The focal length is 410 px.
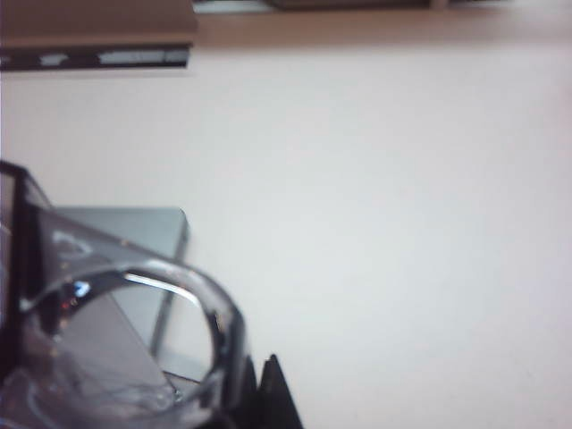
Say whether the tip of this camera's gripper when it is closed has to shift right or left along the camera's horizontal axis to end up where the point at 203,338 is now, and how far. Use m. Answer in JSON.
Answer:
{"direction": "left", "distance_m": 0.046}

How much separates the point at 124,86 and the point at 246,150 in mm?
180

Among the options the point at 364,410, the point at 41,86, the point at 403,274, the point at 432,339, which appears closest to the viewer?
the point at 364,410

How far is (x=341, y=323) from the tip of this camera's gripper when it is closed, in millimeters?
171

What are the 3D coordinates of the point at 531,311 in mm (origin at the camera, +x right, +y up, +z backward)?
(155, -63, -263)

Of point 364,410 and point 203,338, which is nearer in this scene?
point 364,410

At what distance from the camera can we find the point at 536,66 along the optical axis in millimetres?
466

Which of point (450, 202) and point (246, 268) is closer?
point (246, 268)

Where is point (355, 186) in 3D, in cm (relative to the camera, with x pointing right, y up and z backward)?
(5.4, 2.3, -34.1)

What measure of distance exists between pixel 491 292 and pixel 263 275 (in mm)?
154

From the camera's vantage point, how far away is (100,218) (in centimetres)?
29.1

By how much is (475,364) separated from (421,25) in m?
0.45

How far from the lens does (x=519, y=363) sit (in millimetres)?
241

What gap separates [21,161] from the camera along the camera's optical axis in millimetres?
367

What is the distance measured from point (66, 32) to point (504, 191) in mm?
552

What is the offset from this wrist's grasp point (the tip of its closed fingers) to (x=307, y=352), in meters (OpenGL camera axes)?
(0.019, -0.047, -0.151)

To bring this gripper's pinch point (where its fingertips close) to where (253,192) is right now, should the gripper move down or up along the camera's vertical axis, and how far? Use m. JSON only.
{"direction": "up", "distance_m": 0.054}

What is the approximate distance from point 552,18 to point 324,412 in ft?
1.97

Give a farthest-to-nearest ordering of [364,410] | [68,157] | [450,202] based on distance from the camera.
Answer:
[68,157] > [450,202] > [364,410]

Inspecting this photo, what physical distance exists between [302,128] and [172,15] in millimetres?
265

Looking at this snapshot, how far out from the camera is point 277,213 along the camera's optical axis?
1.056 feet

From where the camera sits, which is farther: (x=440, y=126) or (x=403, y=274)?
(x=440, y=126)

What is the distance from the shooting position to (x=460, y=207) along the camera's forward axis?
0.32 m

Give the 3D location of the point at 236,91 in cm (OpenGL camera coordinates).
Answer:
(-5.9, 13.1, -43.8)

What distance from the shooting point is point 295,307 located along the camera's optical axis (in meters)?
0.27

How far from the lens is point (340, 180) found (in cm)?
34.5

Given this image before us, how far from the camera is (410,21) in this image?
1.789 feet
